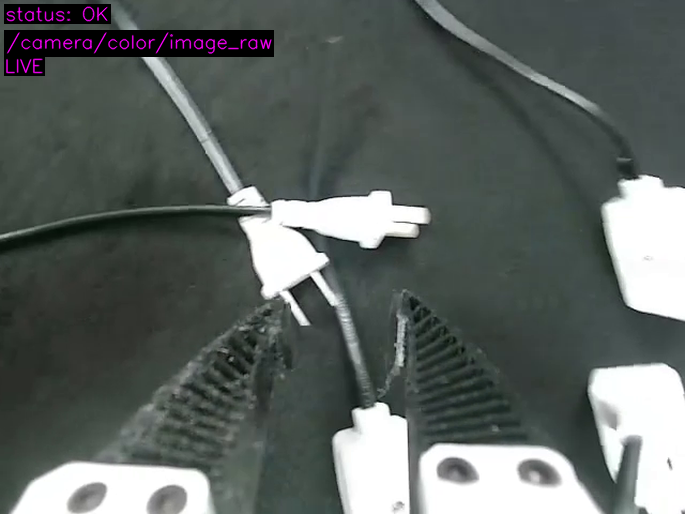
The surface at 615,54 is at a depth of 221 mm.
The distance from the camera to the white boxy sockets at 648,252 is 186 mm.
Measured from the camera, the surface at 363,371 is 177 mm away.
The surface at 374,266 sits 184 mm from the camera.
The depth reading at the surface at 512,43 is 209 mm.
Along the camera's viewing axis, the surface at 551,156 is 207 mm out.
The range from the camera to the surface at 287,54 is 186 mm.
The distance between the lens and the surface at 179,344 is 165 mm.
